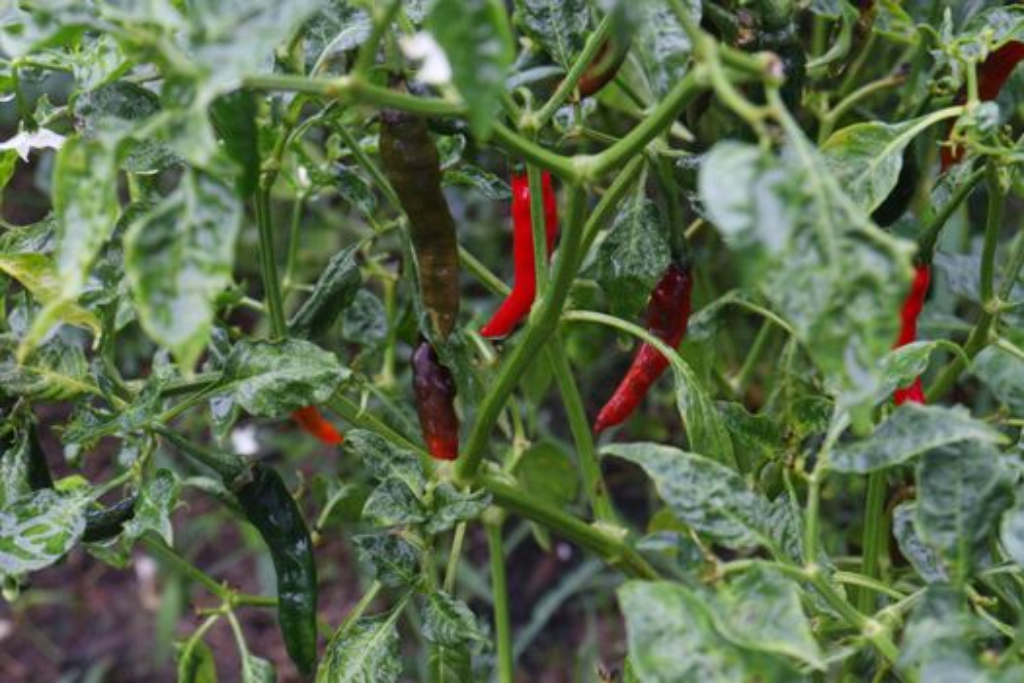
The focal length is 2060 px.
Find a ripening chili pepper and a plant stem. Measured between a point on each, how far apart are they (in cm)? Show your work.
Ripening chili pepper: at (424, 211), depth ≈ 74.6 cm
Plant stem: at (529, 340), depth ≈ 74.1 cm
Gap across the image ≈ 6.0 cm
Depth gap = 74.6 - 74.1 = 0.5 cm
Distance = √(gap across the image² + depth gap²) = √(6.0² + 0.5²) = 6.0 cm
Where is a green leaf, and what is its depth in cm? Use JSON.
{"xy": [812, 254], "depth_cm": 56.9}
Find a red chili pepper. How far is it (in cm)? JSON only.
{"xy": [523, 256], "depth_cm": 83.4}
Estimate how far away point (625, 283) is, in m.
0.802
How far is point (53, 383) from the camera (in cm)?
78.7
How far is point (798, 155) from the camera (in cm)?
57.0
